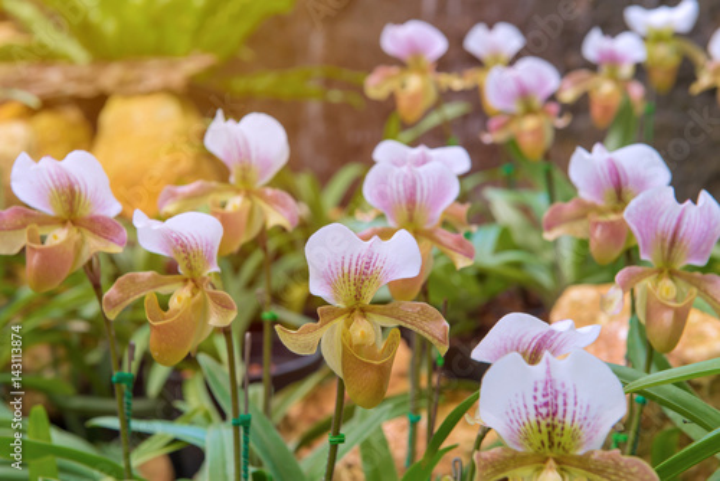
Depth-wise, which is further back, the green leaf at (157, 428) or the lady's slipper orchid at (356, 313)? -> the green leaf
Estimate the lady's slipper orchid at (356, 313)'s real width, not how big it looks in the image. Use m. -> roughly 0.083 meters
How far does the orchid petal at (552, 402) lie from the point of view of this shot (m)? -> roughly 0.424 meters
